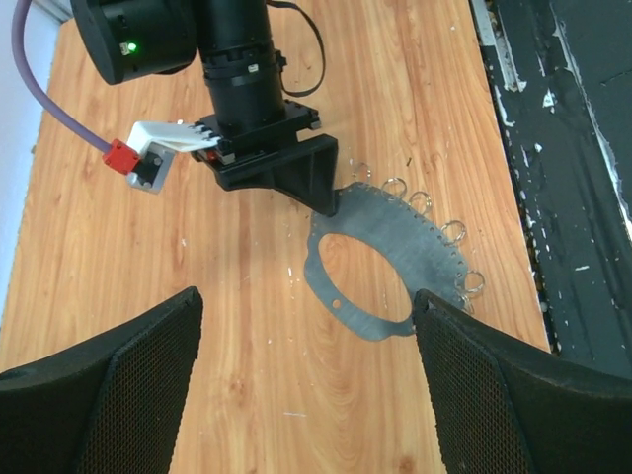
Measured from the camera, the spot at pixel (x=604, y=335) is 29.6 centimeters away.
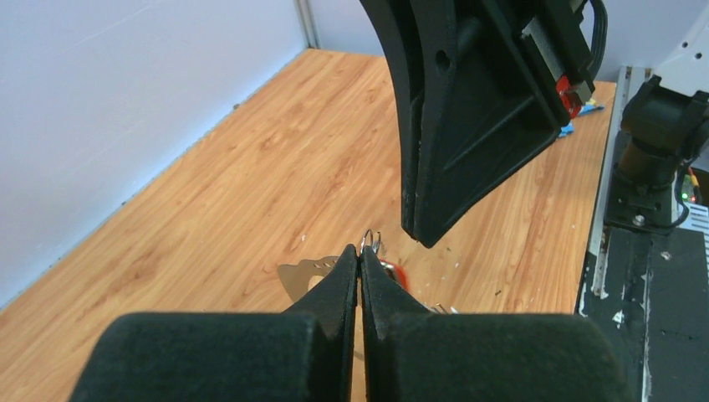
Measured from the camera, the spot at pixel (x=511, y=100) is 15.4 centimeters away.
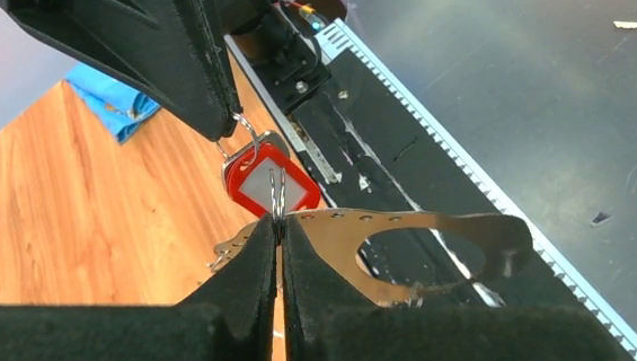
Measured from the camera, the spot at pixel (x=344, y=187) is 48.2 centimeters away.
